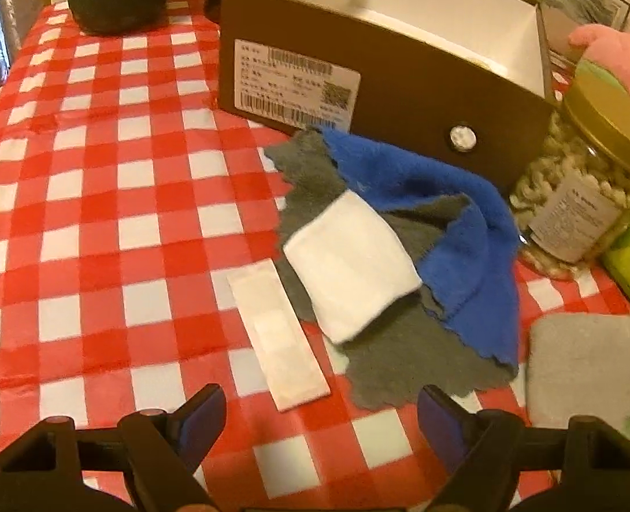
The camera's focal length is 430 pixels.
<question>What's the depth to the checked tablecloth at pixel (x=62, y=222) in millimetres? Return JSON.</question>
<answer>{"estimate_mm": 253}</answer>
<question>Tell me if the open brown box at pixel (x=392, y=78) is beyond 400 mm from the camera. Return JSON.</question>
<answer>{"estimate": false}</answer>
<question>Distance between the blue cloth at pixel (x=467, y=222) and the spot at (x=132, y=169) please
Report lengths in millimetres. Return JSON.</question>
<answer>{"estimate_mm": 236}</answer>
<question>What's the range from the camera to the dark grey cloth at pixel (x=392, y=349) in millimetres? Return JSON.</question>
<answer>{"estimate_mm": 243}</answer>
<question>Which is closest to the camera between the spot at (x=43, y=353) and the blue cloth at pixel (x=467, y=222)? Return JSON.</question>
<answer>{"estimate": "spot at (x=43, y=353)"}</answer>
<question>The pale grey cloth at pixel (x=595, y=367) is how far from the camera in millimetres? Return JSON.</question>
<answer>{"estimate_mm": 227}</answer>
